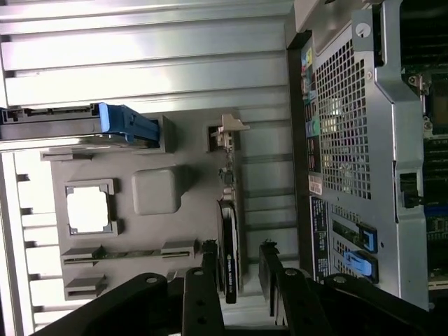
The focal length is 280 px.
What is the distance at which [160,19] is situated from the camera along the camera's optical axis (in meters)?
0.310

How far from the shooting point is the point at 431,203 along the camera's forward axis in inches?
11.92

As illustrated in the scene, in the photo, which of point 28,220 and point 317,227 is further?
point 28,220

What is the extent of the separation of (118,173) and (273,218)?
18.7 cm

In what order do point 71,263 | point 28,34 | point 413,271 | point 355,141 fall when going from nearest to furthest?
point 413,271, point 355,141, point 71,263, point 28,34

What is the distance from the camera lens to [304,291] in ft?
0.298

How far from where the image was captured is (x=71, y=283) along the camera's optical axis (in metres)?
0.306

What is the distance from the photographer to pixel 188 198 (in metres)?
0.317

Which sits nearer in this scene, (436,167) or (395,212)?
(395,212)

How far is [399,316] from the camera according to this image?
78 millimetres

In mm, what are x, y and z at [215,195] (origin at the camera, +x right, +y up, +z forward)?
(-8, -28, 317)

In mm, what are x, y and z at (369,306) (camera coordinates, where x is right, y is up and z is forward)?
(46, -42, 86)

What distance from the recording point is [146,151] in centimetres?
27.2

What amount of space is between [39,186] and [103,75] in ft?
0.505

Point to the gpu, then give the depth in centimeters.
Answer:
(229, 245), 24.3 centimeters

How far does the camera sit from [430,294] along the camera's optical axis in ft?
1.018

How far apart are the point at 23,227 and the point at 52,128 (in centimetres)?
24.2

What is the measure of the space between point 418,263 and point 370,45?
13.0cm
